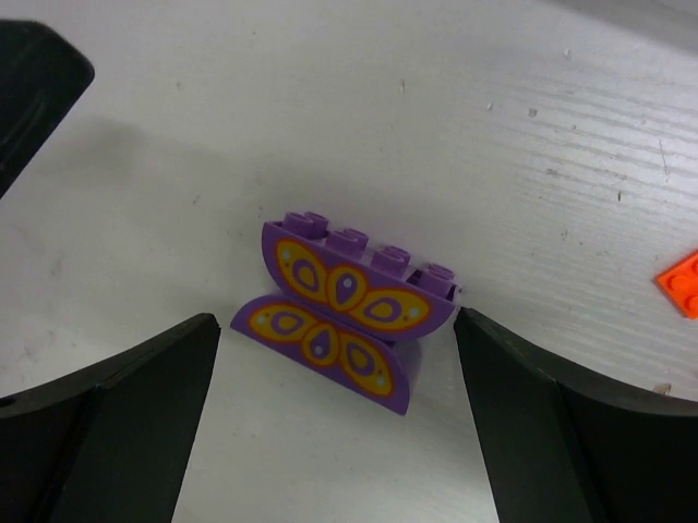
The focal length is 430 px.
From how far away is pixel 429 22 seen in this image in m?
0.14

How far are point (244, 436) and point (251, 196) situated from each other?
0.336 ft

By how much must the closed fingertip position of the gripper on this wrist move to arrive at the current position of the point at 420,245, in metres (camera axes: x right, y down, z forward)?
(0.030, -0.026, 0.003)

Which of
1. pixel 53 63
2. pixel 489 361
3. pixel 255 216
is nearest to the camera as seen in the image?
pixel 53 63

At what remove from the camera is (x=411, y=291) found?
12.3cm

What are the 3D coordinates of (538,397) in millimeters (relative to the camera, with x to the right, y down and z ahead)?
(37, 26, 84)

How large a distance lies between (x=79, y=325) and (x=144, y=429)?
13.4cm

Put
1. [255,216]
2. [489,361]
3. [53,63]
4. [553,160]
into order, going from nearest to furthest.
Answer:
[53,63], [489,361], [553,160], [255,216]

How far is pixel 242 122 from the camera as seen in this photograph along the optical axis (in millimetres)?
165

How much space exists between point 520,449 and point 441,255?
0.07m

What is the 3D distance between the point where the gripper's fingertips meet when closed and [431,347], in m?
0.04

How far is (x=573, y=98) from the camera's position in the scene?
0.13 metres

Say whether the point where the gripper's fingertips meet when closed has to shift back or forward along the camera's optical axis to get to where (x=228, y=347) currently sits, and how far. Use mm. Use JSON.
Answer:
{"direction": "forward", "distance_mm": 32}

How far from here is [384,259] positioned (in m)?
0.13

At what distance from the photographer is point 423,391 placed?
0.16 m

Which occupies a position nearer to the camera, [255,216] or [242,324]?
[242,324]

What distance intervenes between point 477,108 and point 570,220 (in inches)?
1.87

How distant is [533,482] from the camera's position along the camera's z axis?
8.7 centimetres

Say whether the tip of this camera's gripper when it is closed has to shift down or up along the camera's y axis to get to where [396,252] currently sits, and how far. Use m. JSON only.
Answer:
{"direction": "up", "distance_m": 0.023}

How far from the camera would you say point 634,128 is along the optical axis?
12.9 cm

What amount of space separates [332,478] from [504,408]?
3.98 inches

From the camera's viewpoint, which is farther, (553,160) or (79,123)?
(79,123)

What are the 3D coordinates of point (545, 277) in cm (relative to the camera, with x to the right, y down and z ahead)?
(6.5, 0.4, 14.2)

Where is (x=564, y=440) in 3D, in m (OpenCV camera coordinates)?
(0.037, 0.030, 0.073)

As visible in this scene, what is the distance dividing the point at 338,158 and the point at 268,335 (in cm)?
6.7

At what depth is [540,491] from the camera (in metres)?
0.08

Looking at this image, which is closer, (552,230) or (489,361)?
(489,361)
